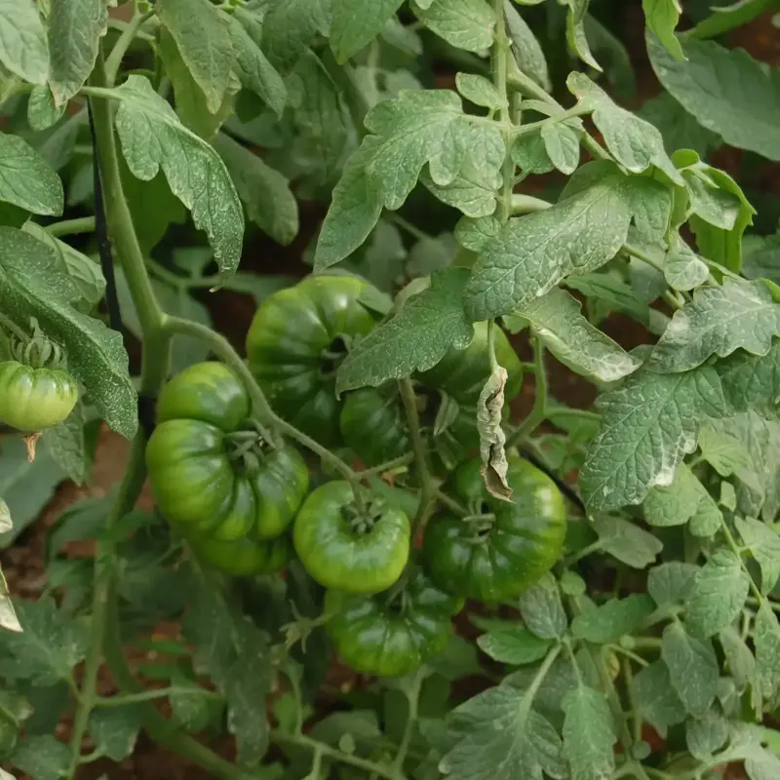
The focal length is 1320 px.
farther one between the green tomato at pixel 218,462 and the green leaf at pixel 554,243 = green tomato
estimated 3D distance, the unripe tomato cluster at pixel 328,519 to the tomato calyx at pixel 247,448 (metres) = 0.052
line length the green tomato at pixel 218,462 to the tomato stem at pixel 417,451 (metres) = 0.099
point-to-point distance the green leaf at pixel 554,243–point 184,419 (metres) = 0.205
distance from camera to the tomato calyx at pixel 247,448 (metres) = 0.637
